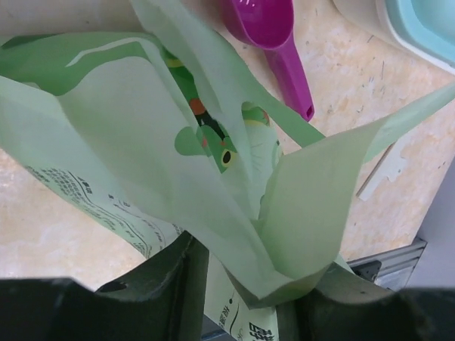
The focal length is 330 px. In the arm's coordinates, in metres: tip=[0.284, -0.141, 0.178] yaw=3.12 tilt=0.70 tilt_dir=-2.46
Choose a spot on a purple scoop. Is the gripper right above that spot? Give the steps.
Purple scoop: at (257, 19)
Going straight down, the gripper lands at: (132, 132)
Gap right in the image ~ 0.106 m
Gap up in the image ~ 0.088 m
Image right, in the arm's axes = (cos(yaw), sin(yaw)) = (cos(3.12), sin(3.12)) = (-1.000, 0.022)
Image up, in the arm's axes = (-sin(yaw), cos(yaw)) = (-0.022, -1.000)
Move = gap right * image right + gap up * image up = 0.106 * (-1.000, 0.022) + 0.088 * (-0.022, -1.000) = (-0.108, -0.086) m
Target = tip + move = (0.284, -0.141) + (-0.108, -0.086) = (0.176, -0.227) m
Length of the move = sqrt((-0.108)**2 + (-0.086)**2) = 0.138 m
Lined up (within 0.02 m)? 0.138 >= 0.02, so no
